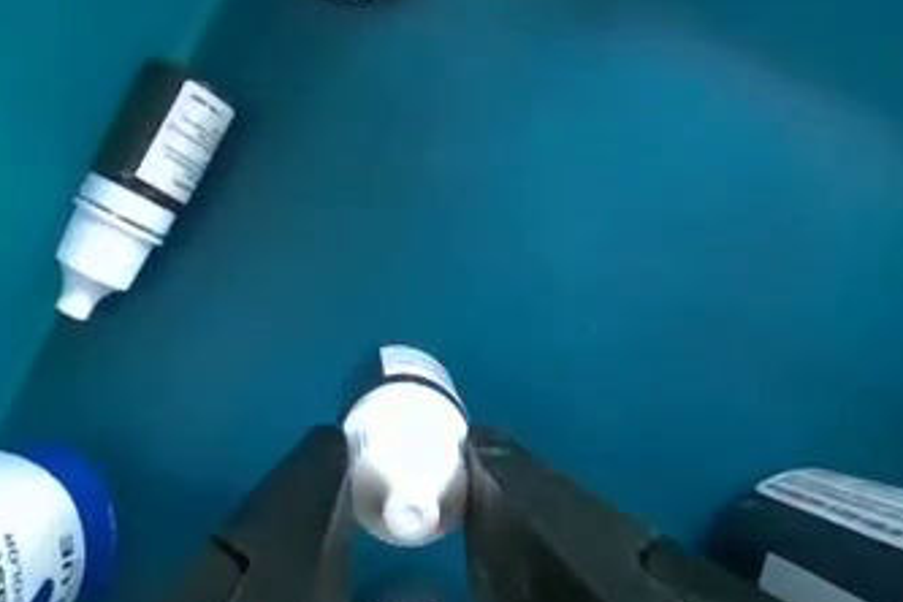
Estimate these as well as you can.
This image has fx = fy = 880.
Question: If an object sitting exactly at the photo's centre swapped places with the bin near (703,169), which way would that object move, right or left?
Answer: Right

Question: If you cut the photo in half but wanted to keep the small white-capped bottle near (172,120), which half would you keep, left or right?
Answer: Left

